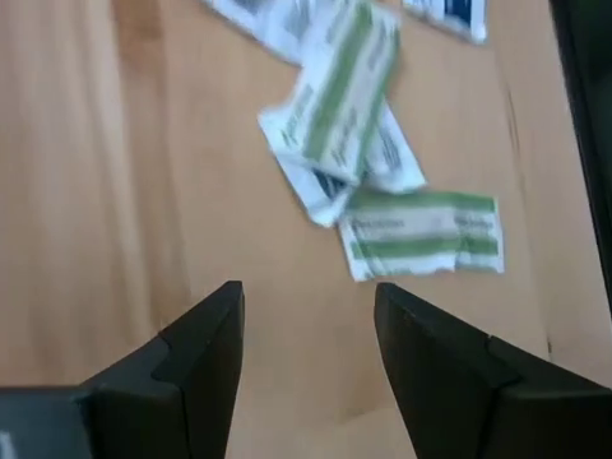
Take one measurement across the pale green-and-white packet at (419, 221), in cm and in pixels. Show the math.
Actual size ≈ 3.4 cm
Edge pixels: (418, 193), (423, 274)
Size in the image = √((423 - 418)² + (274 - 193)²) = 81 px
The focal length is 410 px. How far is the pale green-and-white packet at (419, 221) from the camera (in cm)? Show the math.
Distance from the camera = focal length · actual size / size in the image = 410 · 3.4 / 81 = 17.2 cm
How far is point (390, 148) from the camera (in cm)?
16.7
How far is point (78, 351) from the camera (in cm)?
11.8
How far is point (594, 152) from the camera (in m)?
0.223
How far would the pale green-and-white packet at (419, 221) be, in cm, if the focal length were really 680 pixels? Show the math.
Distance from the camera = focal length · actual size / size in the image = 680 · 3.4 / 81 = 28.5 cm
